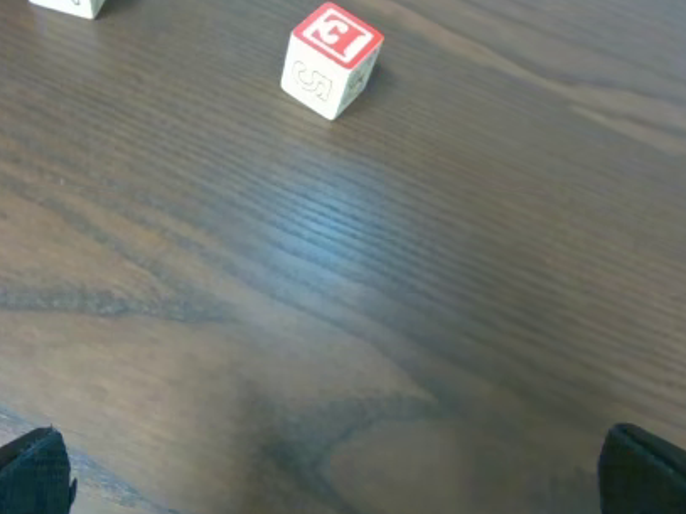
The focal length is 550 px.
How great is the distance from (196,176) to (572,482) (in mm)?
180

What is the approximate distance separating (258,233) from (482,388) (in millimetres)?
102

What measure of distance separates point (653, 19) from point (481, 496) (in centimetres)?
31.3

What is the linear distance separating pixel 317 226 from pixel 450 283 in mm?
58

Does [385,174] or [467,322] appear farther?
[385,174]

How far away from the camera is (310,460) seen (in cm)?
17.6

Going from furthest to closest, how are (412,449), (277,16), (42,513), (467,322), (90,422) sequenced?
1. (277,16)
2. (467,322)
3. (412,449)
4. (90,422)
5. (42,513)

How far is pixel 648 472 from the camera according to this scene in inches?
3.11

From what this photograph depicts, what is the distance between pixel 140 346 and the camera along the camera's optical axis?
0.179 meters

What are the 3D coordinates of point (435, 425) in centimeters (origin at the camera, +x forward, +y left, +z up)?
(19.2, -3.2, -5.9)

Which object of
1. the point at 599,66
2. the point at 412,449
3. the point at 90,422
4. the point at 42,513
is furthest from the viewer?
the point at 599,66

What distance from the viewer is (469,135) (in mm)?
261

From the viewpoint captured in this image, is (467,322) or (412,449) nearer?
(412,449)

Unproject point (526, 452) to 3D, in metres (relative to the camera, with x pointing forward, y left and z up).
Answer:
(0.196, -0.066, -0.070)

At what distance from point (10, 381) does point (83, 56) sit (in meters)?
0.138

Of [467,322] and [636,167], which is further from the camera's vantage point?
[636,167]

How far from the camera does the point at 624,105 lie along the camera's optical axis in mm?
299

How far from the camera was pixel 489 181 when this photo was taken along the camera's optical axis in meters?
0.251

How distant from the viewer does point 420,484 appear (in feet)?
0.596

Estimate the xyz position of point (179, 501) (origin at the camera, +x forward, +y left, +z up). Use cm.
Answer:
(16.1, 5.0, -7.4)

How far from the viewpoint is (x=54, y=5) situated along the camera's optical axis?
233 mm

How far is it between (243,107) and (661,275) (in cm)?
20.1

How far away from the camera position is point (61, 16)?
23.4 centimetres
